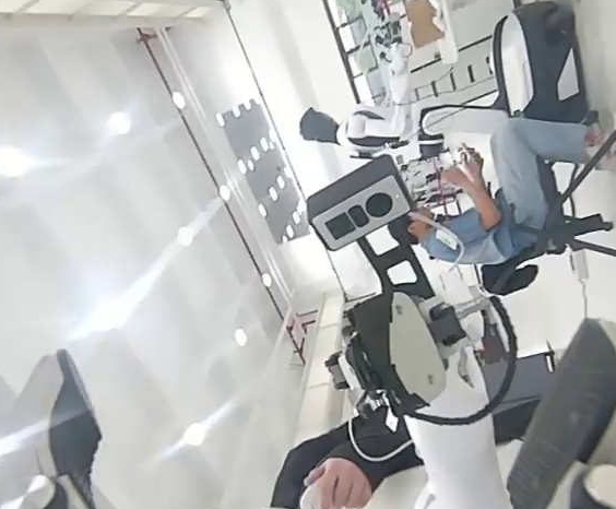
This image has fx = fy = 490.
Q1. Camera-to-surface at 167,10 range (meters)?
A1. 6.88 m, roughly.

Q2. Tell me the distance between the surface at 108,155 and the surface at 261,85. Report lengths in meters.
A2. Around 2.31 m.

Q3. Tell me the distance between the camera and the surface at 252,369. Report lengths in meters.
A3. The depth is 7.07 m.

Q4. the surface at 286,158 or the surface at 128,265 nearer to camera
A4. The surface at 128,265 is nearer.

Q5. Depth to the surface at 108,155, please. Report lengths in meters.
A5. Its depth is about 6.21 m.

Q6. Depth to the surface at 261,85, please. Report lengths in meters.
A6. The surface at 261,85 sits about 7.10 m away.

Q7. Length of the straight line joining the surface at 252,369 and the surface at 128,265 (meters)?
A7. It comes to 2.38 m.

